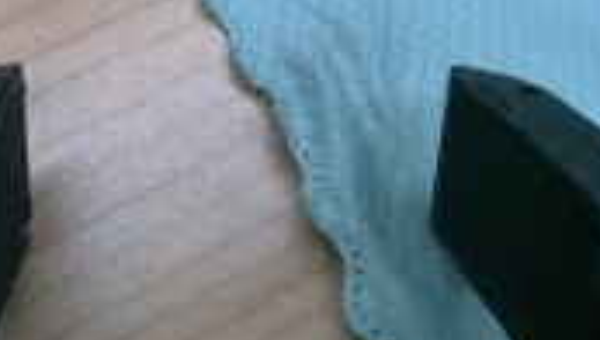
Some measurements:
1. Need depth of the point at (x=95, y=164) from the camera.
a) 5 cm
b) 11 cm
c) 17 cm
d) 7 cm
b
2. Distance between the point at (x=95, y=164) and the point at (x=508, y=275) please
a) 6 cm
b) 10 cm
a
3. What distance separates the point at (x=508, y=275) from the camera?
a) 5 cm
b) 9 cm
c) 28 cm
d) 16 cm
b
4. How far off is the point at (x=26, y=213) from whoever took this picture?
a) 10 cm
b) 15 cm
a
